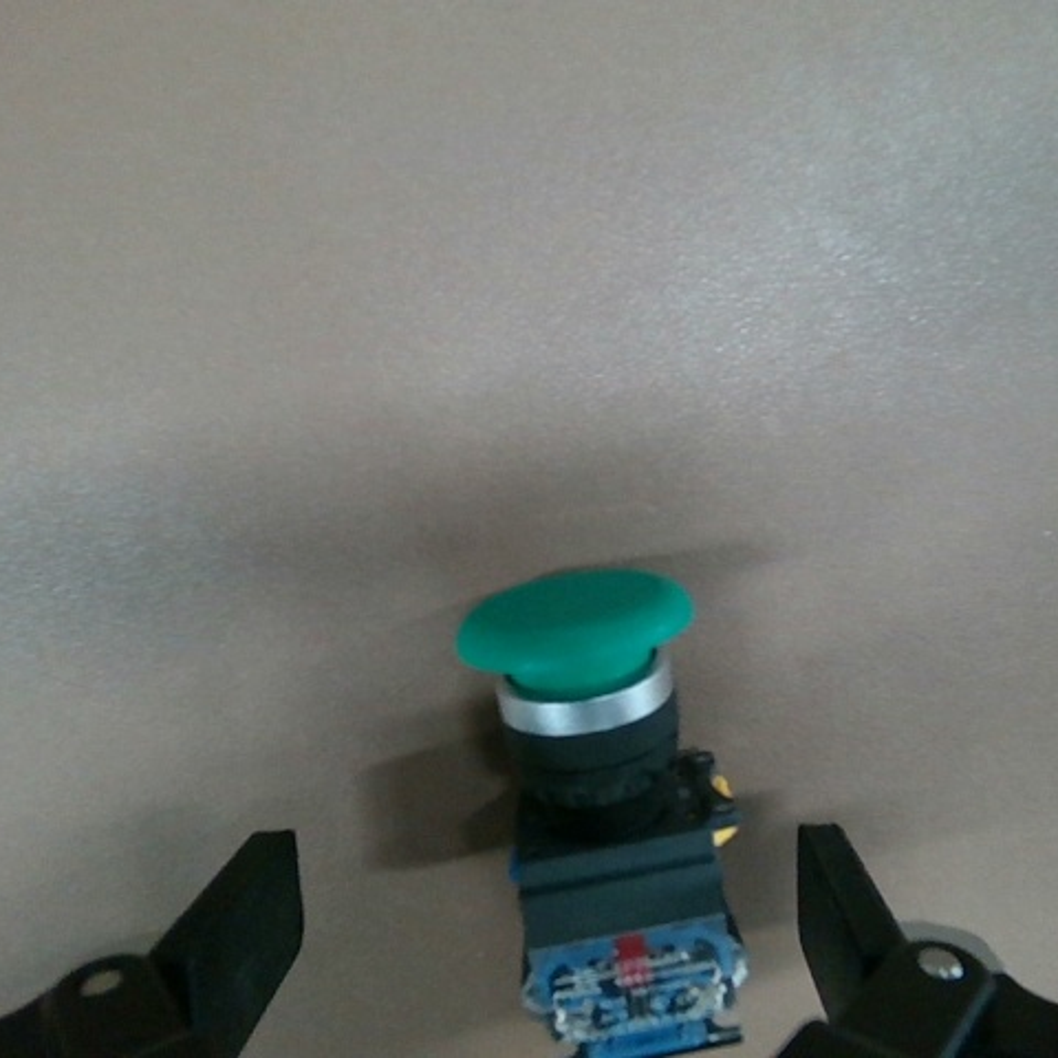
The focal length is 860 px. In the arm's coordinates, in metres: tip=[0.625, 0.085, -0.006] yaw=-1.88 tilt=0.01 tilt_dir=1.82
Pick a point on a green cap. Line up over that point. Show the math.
Green cap: at (571, 638)
Spot straight below the gripper: (548, 843)
Offset right in the image ≈ 0.006 m
Offset up in the image ≈ 0.047 m
Image right, in the arm's axes = (cos(yaw), sin(yaw)) = (cos(-1.88), sin(-1.88)) = (-0.304, -0.953)
Image up, in the arm's axes = (-sin(yaw), cos(yaw)) = (0.953, -0.304)
Move = offset right · image right + offset up · image up = 0.006 · (-0.304, -0.953) + 0.047 · (0.953, -0.304) = (0.043, -0.020) m
Goal = tip + move = (0.625, 0.085) + (0.043, -0.020) = (0.668, 0.065) m
Length of the move = √(0.043² + (-0.020)²) = 0.047 m
Lined up already (within 0.02 m)? 0.047 ≥ 0.02, so no
